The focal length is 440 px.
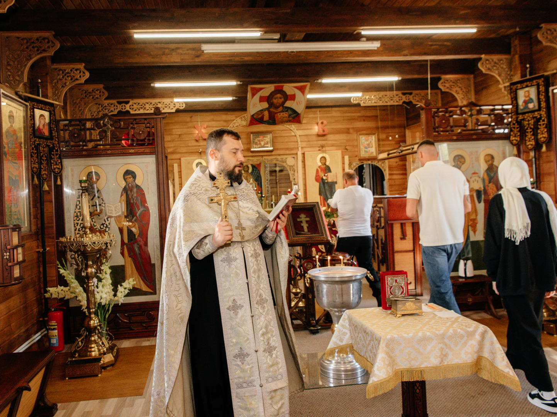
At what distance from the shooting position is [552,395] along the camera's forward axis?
281 centimetres

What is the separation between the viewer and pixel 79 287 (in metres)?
4.38

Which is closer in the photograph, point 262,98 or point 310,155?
point 262,98

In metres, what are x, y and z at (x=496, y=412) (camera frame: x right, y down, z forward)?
(1.41, 1.32, 2.84)

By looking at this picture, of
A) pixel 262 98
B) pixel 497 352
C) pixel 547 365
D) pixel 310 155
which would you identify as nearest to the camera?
pixel 497 352

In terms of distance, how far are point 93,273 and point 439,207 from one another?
3240 millimetres

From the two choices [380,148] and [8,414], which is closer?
[8,414]

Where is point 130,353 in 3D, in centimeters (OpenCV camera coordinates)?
(-153, 150, 453)

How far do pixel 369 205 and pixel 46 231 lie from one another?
397cm

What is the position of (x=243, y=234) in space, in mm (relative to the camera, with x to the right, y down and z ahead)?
(-191, 142, 2388)

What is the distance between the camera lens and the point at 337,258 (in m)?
4.64

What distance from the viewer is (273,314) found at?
241 cm

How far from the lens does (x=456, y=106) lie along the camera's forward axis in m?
5.41

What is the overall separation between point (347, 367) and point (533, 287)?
133 centimetres

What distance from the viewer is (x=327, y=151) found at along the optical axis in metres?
11.0

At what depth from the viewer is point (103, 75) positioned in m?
7.40

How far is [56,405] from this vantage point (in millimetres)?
3188

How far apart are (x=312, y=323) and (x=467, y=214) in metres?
2.44

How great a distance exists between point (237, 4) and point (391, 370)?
5.18m

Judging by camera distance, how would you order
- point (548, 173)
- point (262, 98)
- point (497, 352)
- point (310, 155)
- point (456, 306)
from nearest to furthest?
point (497, 352), point (456, 306), point (548, 173), point (262, 98), point (310, 155)

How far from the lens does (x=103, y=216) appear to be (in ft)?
16.8

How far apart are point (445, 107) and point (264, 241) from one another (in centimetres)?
374

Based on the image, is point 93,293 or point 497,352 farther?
point 93,293
